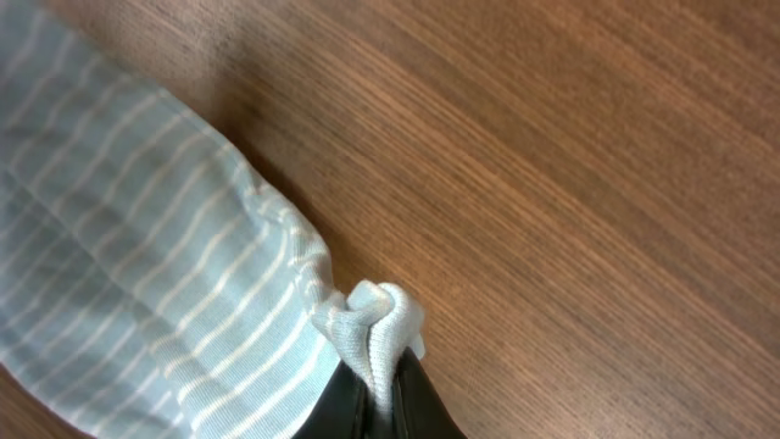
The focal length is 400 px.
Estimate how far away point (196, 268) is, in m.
0.158
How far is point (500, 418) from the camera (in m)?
0.159
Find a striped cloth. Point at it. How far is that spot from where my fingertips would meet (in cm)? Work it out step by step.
Where the fingertips would meet: at (385, 363), depth ≈ 9.5 cm
Striped cloth: at (179, 324), depth ≈ 15.7 cm
Forward = object depth − fingertip depth = 15.7 − 9.5 = 6.2 cm
Right of the fingertips ≈ -8.2 cm
Down from the fingertips ≈ 0.8 cm
Total distance = √(forward² + right² + down²) = √(6.2² + (-8.2)² + 0.8²) = 10.3 cm
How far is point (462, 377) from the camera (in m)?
0.161
